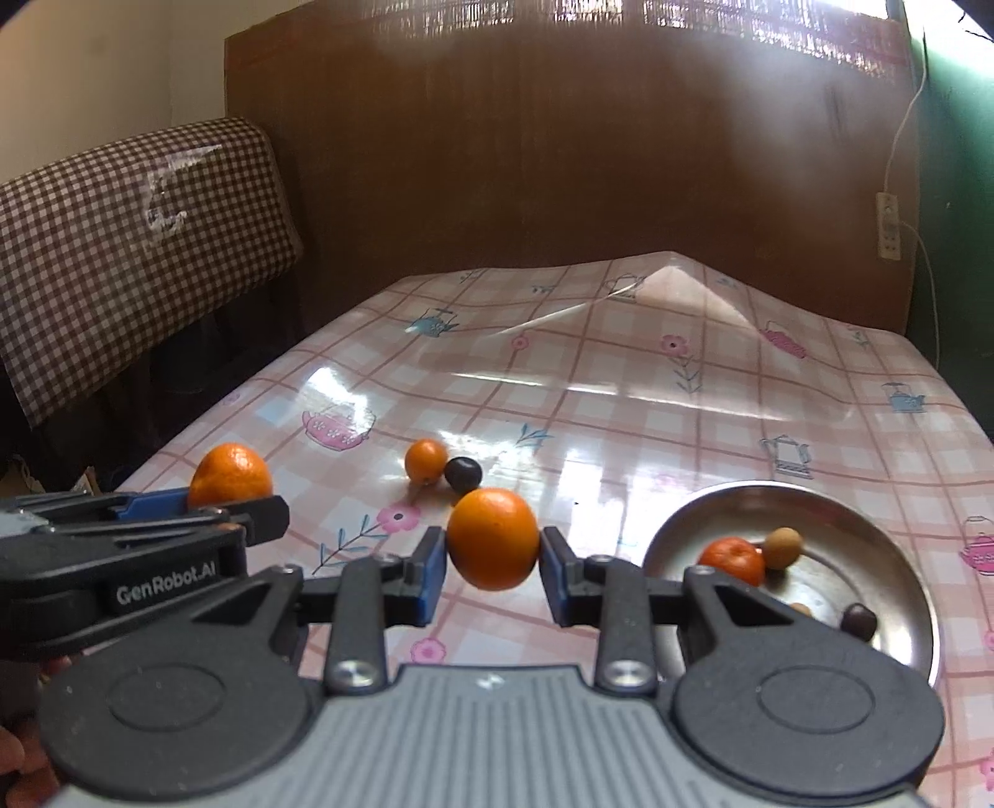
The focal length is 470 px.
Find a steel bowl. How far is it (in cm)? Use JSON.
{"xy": [850, 562], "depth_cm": 21.7}
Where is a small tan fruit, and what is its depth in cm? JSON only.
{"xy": [781, 548], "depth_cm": 21.9}
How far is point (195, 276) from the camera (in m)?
0.744
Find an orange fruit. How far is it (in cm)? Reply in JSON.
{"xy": [491, 534], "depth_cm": 13.2}
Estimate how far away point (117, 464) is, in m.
0.793
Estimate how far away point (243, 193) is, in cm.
81.1
